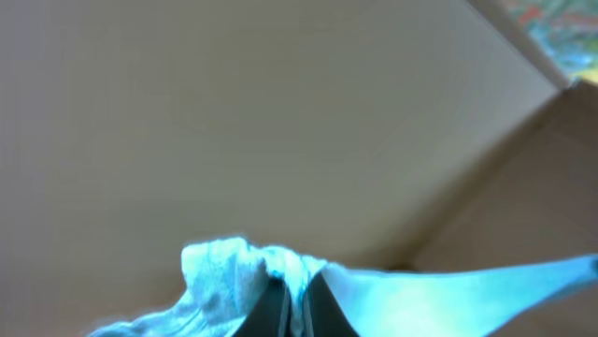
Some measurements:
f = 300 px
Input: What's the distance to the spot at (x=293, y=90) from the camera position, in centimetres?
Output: The spot at (x=293, y=90) sits about 42.0cm away.
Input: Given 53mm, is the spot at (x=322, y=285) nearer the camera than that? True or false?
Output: false
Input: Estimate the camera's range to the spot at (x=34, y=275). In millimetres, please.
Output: 411mm or so.
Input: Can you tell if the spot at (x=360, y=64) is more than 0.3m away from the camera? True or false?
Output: true
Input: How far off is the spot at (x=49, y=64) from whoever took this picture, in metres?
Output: It's 0.283m away.
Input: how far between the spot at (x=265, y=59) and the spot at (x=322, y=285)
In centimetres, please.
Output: About 34.2cm apart.
